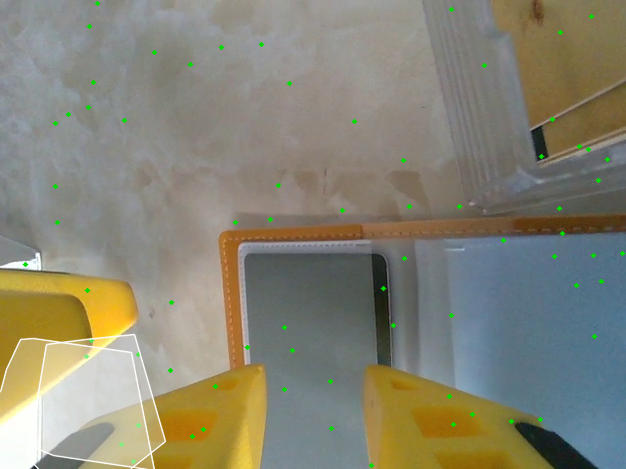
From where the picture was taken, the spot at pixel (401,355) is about 11.1 cm away.
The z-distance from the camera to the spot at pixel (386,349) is 11.5 cm.
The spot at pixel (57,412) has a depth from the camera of 26.0 cm.
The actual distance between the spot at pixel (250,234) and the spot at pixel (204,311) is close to 4.5 cm.
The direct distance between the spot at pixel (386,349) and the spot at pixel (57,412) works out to 25.9 cm.
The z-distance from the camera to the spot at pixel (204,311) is 16.9 cm.
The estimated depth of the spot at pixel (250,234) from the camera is 15.0 cm.
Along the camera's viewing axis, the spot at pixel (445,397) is 7.3 cm out.
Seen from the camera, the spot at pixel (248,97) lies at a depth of 14.8 cm.
